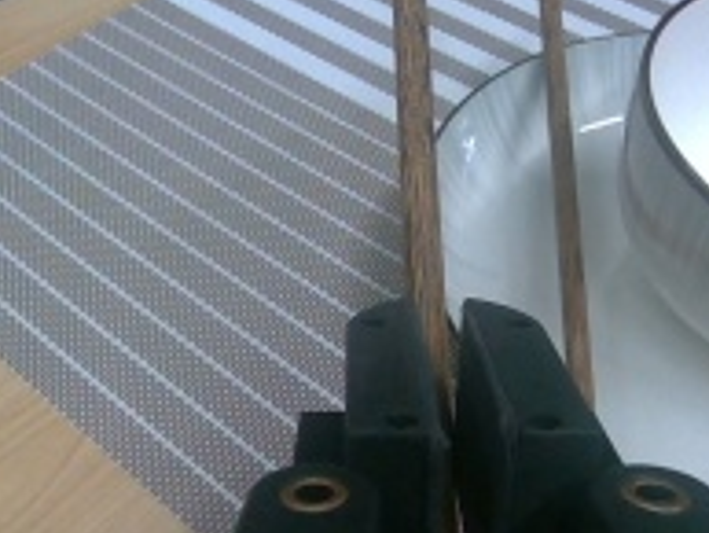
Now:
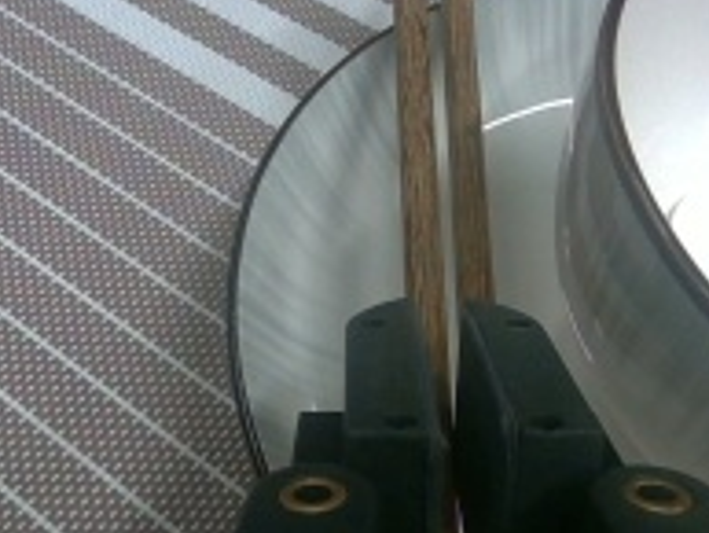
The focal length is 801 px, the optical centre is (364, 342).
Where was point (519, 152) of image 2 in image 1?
[591, 148]
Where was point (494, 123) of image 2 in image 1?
[582, 128]
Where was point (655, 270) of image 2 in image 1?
[665, 167]
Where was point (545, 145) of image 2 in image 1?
[612, 144]
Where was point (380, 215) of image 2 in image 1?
[499, 185]
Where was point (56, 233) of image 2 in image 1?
[283, 200]
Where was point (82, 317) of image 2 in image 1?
[305, 249]
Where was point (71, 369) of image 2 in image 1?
[301, 278]
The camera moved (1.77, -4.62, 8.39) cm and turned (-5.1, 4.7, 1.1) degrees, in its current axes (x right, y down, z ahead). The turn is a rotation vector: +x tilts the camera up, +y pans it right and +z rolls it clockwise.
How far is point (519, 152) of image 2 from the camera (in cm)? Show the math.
In image 1: (591, 148)
Lens distortion: small
Without the rotation = (591, 148) rotated by (5.1, -4.7, -1.1) degrees = (522, 71)
Parallax in y = 71 - 152 = -81 px
Pixels from centre = 71 - 342 = -271 px
Depth = (focal length × move down - pixels from centre × move ahead) / parallax = (801 × (-4.62) - (-271) × 8.39) / (-81) = (-3700.62 - (-2273.69)) / (-81) = -1426.93 / (-81) = 17.6 cm
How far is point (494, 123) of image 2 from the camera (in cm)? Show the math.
In image 1: (582, 128)
Lens distortion: small
Without the rotation = (582, 128) rotated by (5.1, -4.7, -1.1) degrees = (513, 51)
Parallax in y = 51 - 123 = -72 px
Pixels from centre = 51 - 342 = -291 px
Depth = (focal length × move down - pixels from centre × move ahead) / parallax = (801 × (-4.62) - (-291) × 8.39) / (-72) = (-3700.62 - (-2441.49)) / (-72) = -1259.13 / (-72) = 17.5 cm
